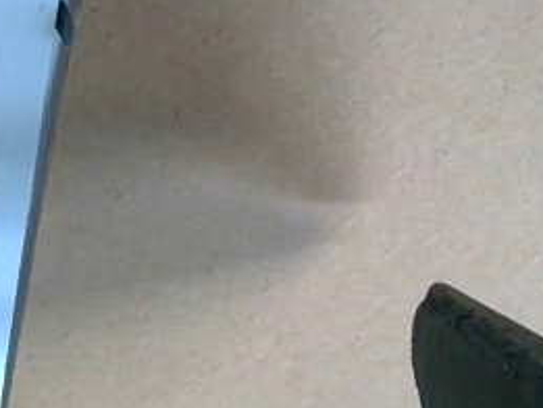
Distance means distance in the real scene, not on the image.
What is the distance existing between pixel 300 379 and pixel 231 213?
72 mm

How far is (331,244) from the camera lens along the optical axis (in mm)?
175

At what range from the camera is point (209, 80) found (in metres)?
0.127

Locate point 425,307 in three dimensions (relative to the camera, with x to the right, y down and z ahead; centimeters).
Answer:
(2.4, 1.6, 14.4)

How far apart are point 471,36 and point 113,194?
62 millimetres

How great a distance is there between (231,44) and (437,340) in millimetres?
54

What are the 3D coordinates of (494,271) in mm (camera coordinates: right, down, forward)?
(50, 15, 213)

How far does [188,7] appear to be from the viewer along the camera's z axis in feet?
0.381

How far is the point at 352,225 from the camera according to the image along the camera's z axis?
17.3cm

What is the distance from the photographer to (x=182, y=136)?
13.4 cm

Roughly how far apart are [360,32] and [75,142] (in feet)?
0.148

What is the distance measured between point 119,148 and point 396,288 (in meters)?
0.090

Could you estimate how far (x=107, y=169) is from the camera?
0.131 m

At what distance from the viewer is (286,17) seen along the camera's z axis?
12.5 cm

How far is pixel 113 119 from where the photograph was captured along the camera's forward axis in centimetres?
12.4

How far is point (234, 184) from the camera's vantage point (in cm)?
14.7

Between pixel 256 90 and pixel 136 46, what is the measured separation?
23 millimetres

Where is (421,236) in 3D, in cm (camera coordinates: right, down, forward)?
(3.0, 0.6, 18.7)
